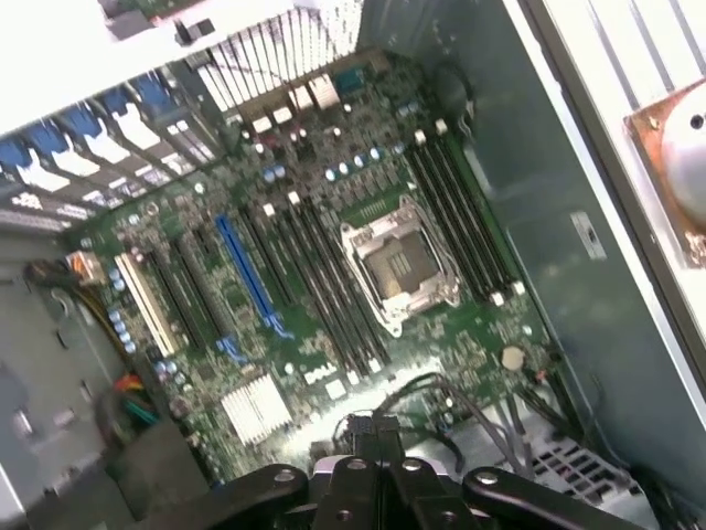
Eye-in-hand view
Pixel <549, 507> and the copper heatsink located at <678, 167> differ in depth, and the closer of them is pixel <549, 507>.
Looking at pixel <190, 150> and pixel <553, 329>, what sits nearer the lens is pixel <190, 150>.
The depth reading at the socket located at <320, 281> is 0.36m.
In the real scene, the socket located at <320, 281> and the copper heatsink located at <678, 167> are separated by 0.34m, point to point.
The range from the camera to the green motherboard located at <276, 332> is 0.36m.
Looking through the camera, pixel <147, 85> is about 0.23m away.
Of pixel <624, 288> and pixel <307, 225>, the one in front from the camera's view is pixel <624, 288>.
